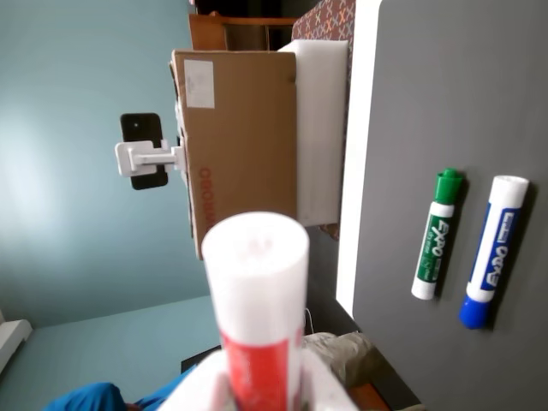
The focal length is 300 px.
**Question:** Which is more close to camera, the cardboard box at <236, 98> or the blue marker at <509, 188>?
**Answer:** I'd say the blue marker.

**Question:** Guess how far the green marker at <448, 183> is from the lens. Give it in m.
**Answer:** About 0.236 m.

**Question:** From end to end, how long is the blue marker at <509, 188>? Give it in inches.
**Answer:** I'd say 4.6 in.

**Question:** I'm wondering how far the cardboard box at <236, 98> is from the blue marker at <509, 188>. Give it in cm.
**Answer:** I get 51.2 cm.

